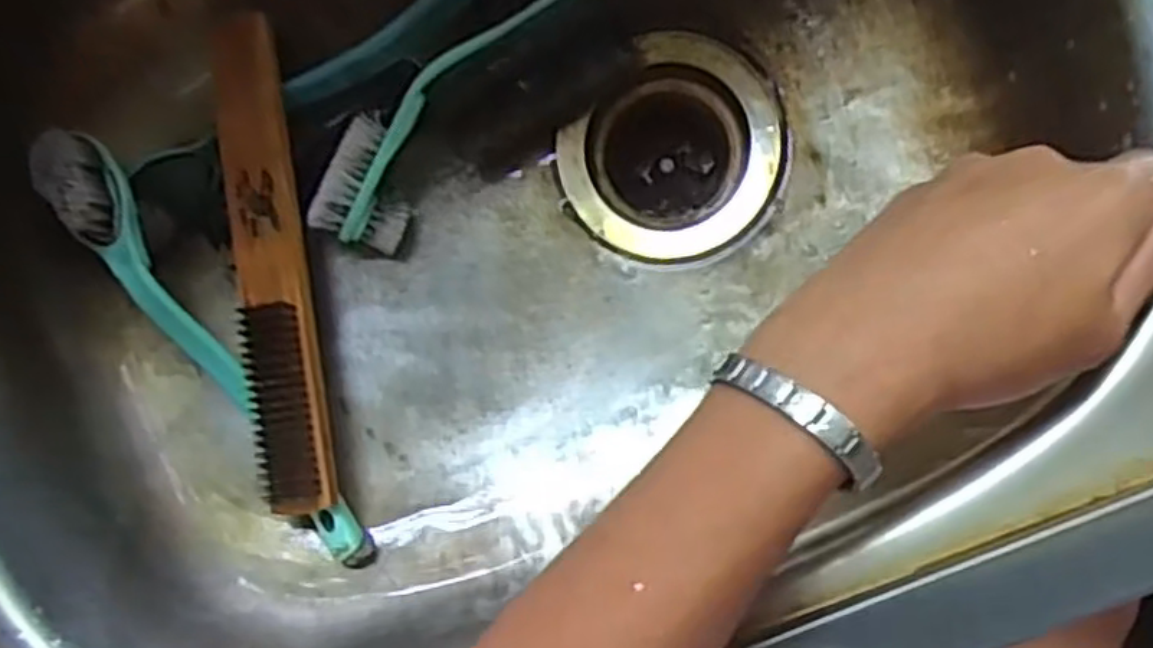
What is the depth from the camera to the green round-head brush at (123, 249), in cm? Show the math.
Edges: (42, 133), (372, 556)
Physical size across the view ≈ 24.5 cm
Size in the image = √((372 − 42)² + (556 − 133)²) = 536 px
Focal length ≈ 920 px
Depth = focal length × physical size ÷ size in the image = 920 × 24.5 ÷ 536 = 42.1 cm
